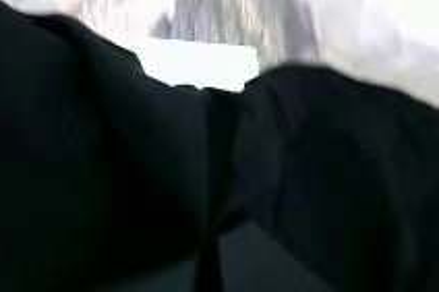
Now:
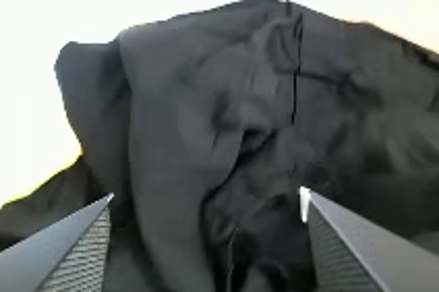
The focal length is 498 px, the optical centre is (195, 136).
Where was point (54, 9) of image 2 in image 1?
out of view
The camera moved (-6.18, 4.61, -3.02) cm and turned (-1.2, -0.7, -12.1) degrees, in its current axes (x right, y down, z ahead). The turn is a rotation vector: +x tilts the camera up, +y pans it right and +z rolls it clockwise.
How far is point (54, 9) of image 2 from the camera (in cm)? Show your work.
In image 1: out of view, so can't triangulate
Depth by eye ≈ 41.6 cm
